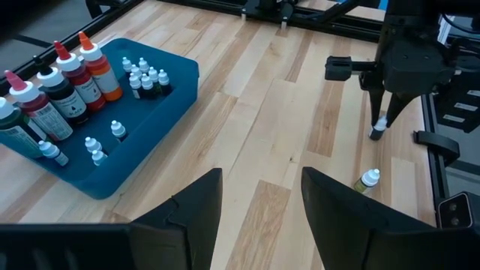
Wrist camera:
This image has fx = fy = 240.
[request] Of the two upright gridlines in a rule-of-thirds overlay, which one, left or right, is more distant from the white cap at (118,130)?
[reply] right
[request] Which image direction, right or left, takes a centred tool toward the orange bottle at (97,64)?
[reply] left
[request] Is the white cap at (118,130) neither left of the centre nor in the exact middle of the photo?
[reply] no
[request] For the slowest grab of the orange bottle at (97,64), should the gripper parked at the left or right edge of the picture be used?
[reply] right
